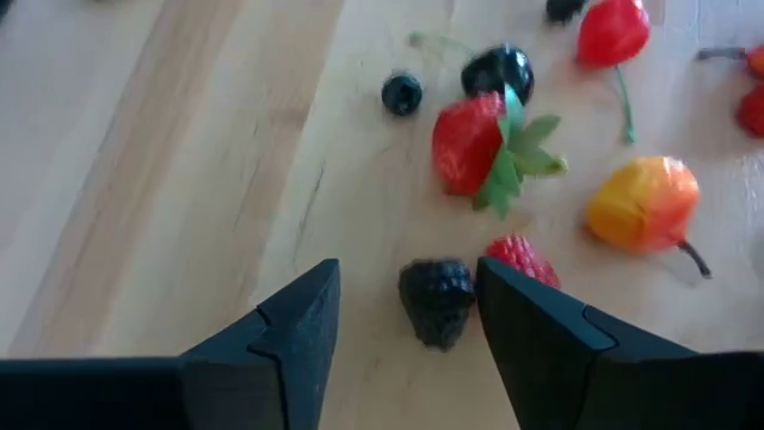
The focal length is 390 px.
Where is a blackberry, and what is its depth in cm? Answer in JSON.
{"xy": [436, 301], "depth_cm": 11.1}
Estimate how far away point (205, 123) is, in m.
0.147
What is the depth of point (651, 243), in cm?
11.8
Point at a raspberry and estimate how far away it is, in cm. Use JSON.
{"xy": [522, 259], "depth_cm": 12.0}
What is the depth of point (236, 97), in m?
0.150
